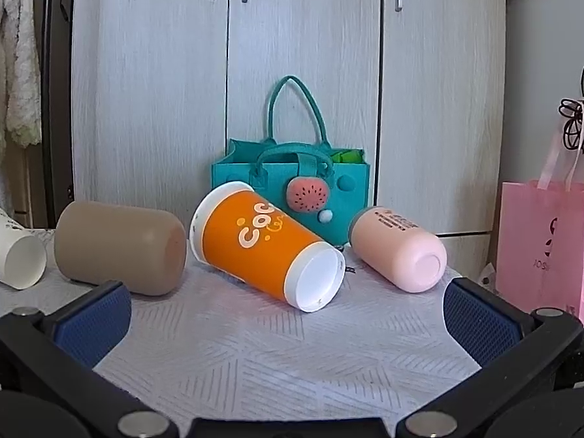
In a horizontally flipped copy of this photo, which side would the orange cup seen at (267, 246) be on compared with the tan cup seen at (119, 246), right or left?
left
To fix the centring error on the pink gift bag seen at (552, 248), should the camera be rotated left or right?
right
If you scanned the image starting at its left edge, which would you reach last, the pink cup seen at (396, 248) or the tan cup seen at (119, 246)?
the pink cup
